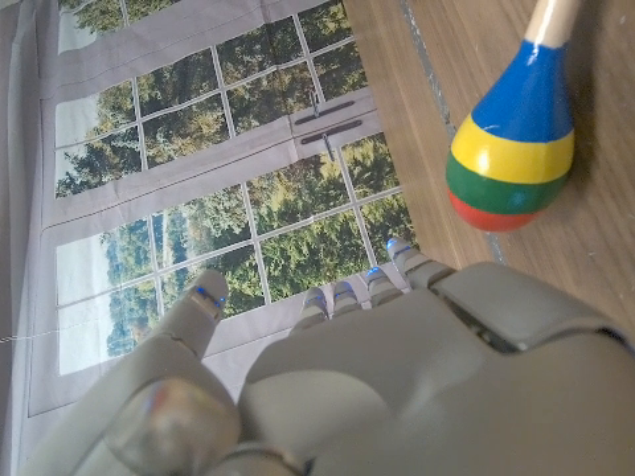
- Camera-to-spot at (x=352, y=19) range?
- 59.8cm
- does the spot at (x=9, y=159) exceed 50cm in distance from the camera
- Yes
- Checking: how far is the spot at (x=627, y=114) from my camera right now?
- 11.2cm
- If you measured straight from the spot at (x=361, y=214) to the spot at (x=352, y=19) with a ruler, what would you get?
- 36.7cm
